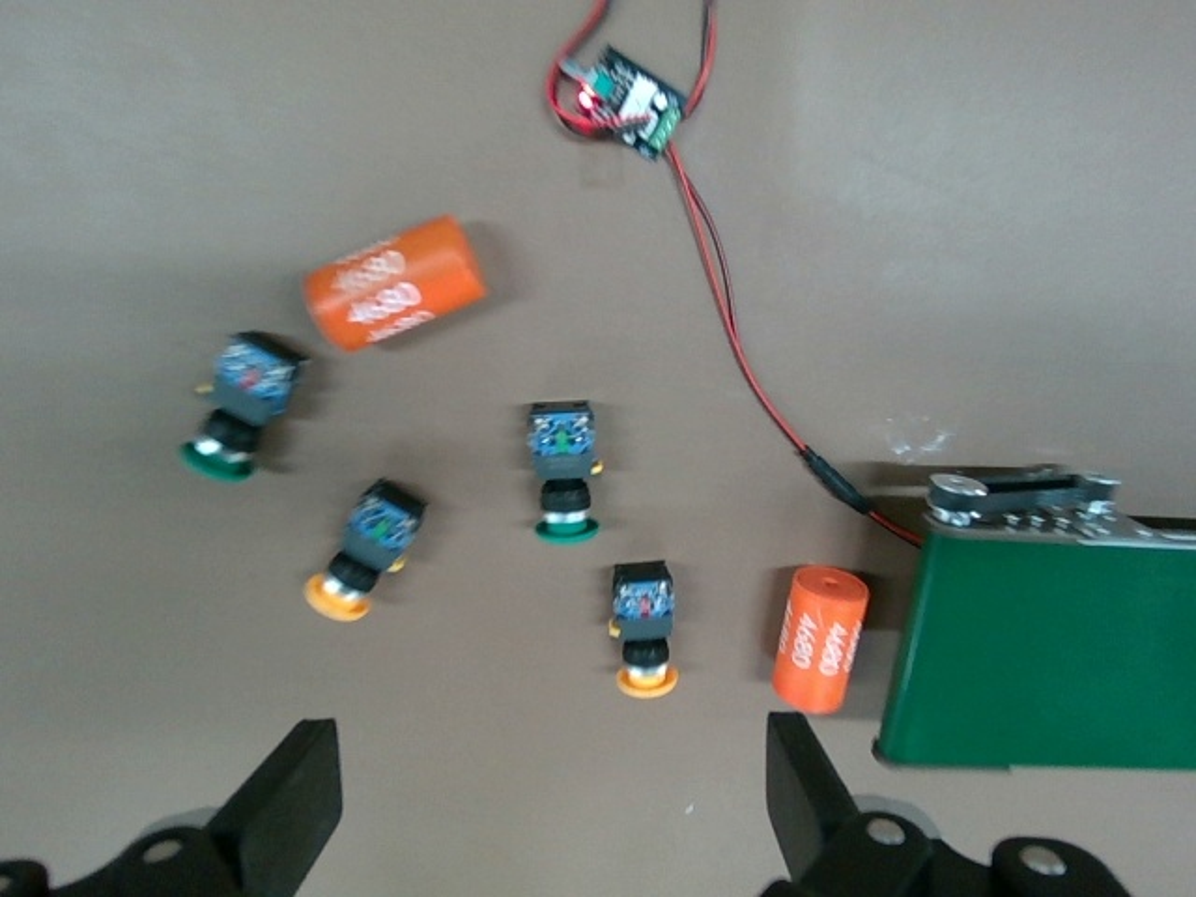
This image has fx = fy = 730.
What's the real length of the orange cylinder at 413,279, longest dimension? Tell me briefly. Answer: The object referred to as the orange cylinder at 413,279 is roughly 0.085 metres long.
For a two-finger grasp, how wide is the orange cylinder at 413,279? Tell me briefly. Answer: The orange cylinder at 413,279 is approximately 0.043 metres in width.
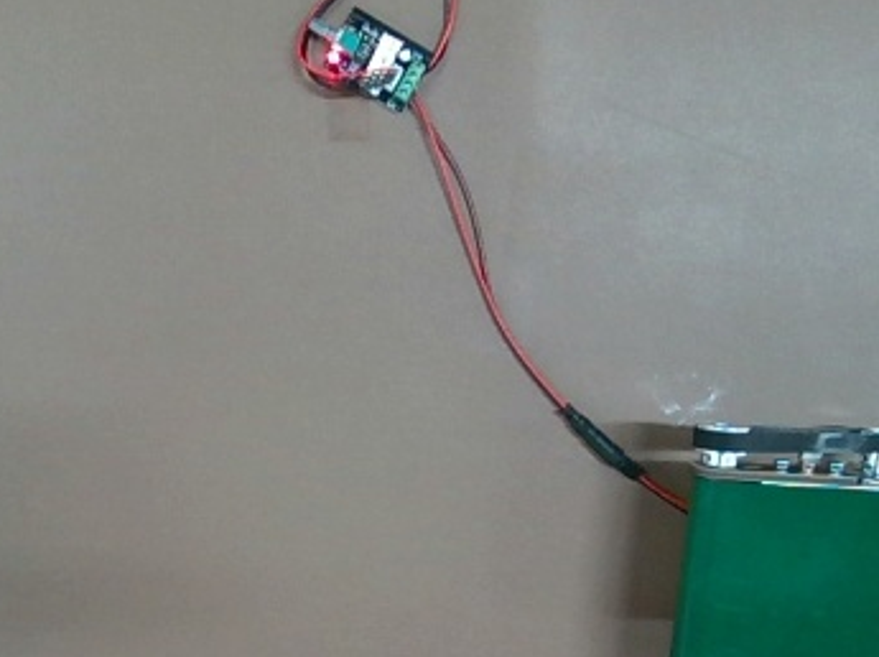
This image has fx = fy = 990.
What's the real length of the small circuit board, longest dimension? Tell me briefly. Answer: The object referred to as the small circuit board is roughly 0.050 metres long.
For a two-finger grasp, how wide is the small circuit board? Tell me briefly. Answer: The small circuit board is approximately 0.035 metres in width.
